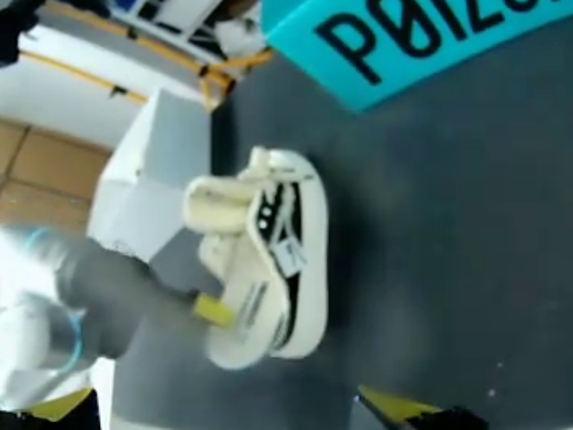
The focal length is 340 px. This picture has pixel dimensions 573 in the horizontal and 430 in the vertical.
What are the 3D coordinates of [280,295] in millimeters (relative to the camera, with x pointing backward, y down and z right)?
(-311, 73, -5)

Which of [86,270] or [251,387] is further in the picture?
[251,387]

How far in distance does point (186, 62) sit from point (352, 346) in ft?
7.874

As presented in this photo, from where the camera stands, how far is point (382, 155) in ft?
1.202

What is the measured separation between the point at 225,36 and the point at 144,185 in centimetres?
231.0

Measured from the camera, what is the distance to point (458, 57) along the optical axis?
0.316 meters

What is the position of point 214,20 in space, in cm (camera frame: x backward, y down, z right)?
(-233.8, -154.9, -48.0)

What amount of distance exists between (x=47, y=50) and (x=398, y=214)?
2464mm

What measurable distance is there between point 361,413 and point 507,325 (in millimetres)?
189

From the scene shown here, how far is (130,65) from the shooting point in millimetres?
2020

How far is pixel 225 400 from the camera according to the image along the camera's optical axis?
39.8 cm

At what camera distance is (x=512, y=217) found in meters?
0.240

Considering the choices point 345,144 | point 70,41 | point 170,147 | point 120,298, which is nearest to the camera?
point 120,298

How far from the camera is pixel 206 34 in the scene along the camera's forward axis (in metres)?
2.490

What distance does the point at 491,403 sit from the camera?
0.194m

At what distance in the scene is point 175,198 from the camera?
1.967ft

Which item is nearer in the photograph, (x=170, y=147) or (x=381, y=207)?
(x=381, y=207)

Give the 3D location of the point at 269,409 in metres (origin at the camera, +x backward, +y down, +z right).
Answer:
(-0.341, 0.217, -0.013)

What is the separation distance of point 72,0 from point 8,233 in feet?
7.252

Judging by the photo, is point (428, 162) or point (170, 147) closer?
point (428, 162)

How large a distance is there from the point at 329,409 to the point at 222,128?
1.901 ft

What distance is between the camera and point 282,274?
0.319 metres

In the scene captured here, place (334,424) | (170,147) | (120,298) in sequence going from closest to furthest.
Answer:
(334,424) → (120,298) → (170,147)
